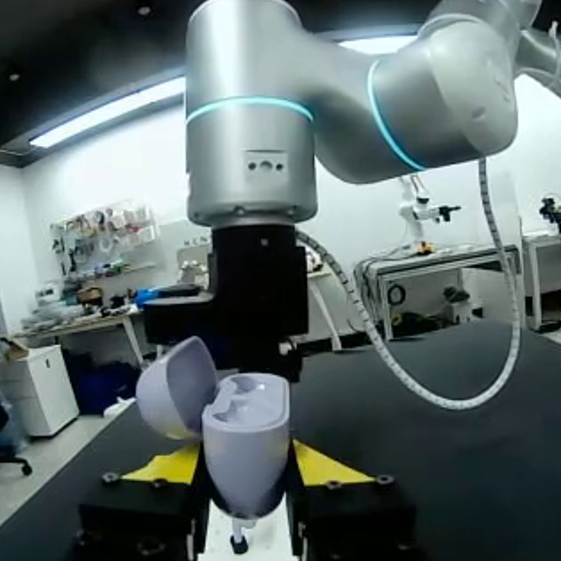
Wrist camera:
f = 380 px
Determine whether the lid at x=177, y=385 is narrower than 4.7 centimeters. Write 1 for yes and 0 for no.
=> 1
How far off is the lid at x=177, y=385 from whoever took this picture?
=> Approximately 105 millimeters.
